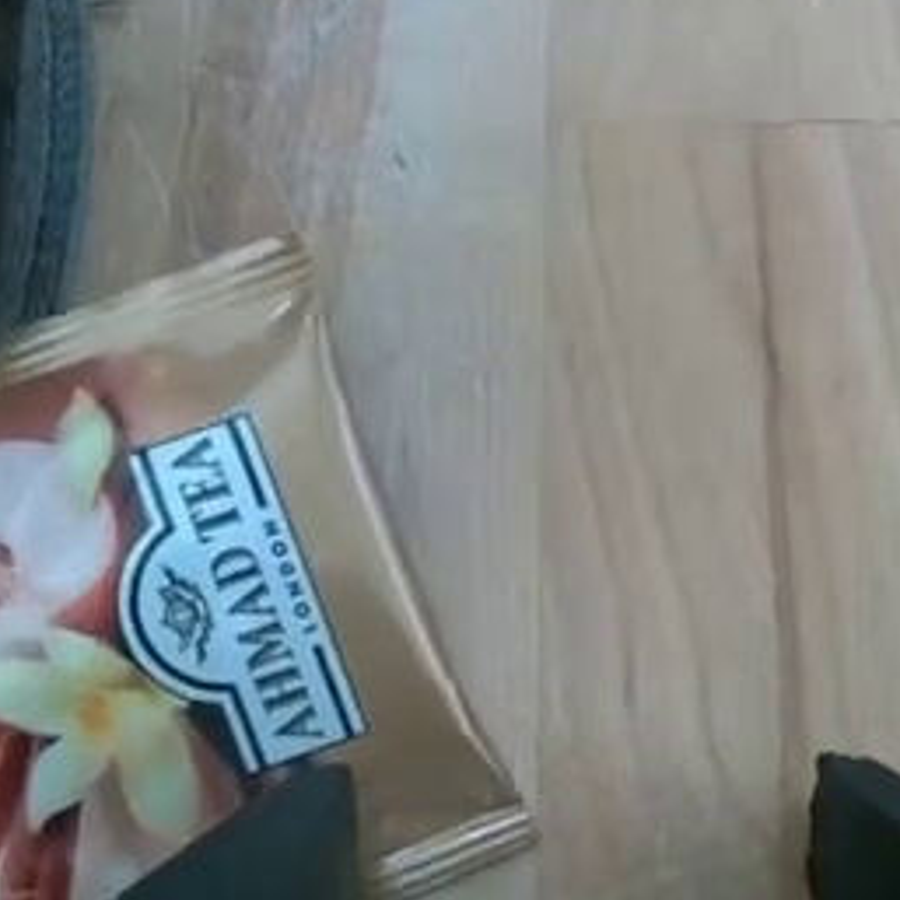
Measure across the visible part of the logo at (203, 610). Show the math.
True size ~ 1.9 cm
Edge pixels: (127, 639), (311, 571)
Apparent size = sqrt((311 - 127)**2 + (639 - 571)**2) = 196 px
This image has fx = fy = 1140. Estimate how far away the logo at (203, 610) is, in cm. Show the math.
Depth = focal length * true size / apparent size = 1140 * 1.9 / 196 = 11.1 cm
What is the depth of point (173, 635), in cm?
11.1
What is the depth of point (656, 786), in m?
0.117
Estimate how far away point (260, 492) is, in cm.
11.6
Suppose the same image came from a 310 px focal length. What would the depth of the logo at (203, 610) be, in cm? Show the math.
Depth = focal length * true size / apparent size = 310 * 1.9 / 196 = 3.0 cm
